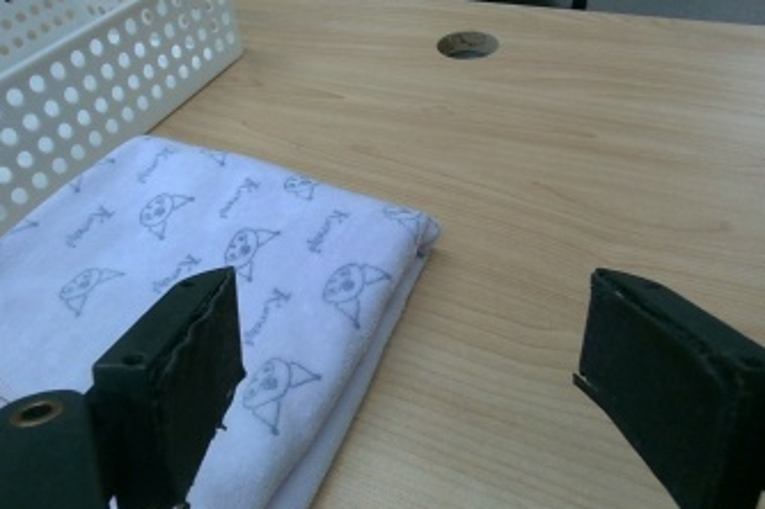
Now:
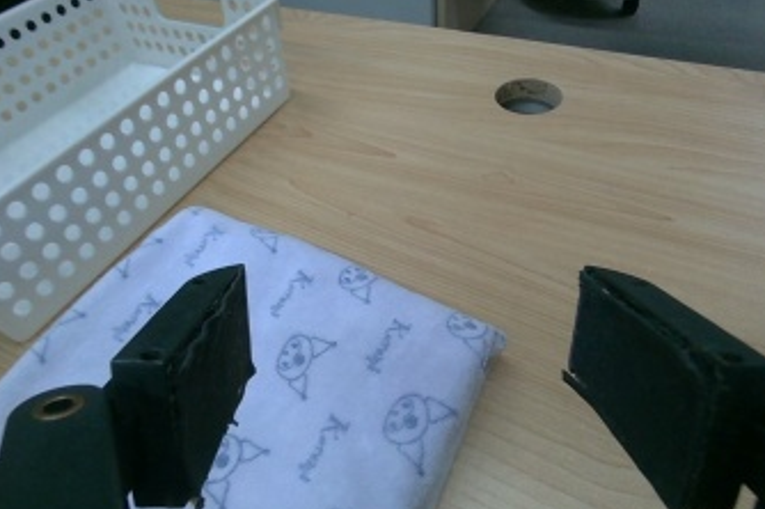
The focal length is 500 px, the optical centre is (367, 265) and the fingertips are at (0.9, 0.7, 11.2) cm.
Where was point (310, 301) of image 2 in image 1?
[256, 202]
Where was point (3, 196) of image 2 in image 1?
out of view
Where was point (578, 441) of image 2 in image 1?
[506, 311]
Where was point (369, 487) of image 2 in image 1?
[309, 340]
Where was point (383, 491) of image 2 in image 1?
[321, 341]
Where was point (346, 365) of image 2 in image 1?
[289, 249]
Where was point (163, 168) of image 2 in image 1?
[117, 107]
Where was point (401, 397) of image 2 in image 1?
[340, 268]
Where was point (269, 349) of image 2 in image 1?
[216, 247]
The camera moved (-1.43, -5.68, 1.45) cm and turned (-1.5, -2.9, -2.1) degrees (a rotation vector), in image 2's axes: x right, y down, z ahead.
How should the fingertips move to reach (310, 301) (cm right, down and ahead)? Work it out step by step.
Match in image 1: (256, 202)
Lens distortion: small
Without the rotation = (256, 202) rotated by (1.5, 2.9, 2.1) degrees = (285, 186)
Parallax in y = 186 − 301 = -115 px
Pixels from centre = 186 − 265 = -79 px
Depth = (focal length × move down − pixels from centre × move ahead) / parallax = (500 × (-5.68) − (-79) × 1.45) / (-115) = (-2840 − (-114.55)) / (-115) = -2725.45 / (-115) = 23.7 cm
Right of the camera = (x − centre x) × depth / focal length = (310 − 367) × 23.7 / 500 = -2.7 cm
Down from the camera = (y − centre y) × depth / focal length = (301 − 265) × 23.7 / 500 = 1.7 cm
From the fingertips = (right, down, depth) − fingertips = (-2.7, 1.7, 23.7) − (0.9, 0.7, 11.2) = (-3.6, 1.0, 12.5) cm
Would the fingertips close on that exact spot? no
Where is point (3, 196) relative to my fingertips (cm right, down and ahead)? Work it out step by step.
Match in image 1: out of view, so can't triangulate
Estimated depth ≈ 23.5 cm
Right of the camera ≈ -17.3 cm
Down from the camera ≈ -3.3 cm
From the fingertips = (right, down, depth) − fingertips = (-17.3, -3.3, 23.5) − (0.9, 0.7, 11.2) = (-18.2, -4.0, 12.3) cm
Would the fingertips close on that exact spot? no
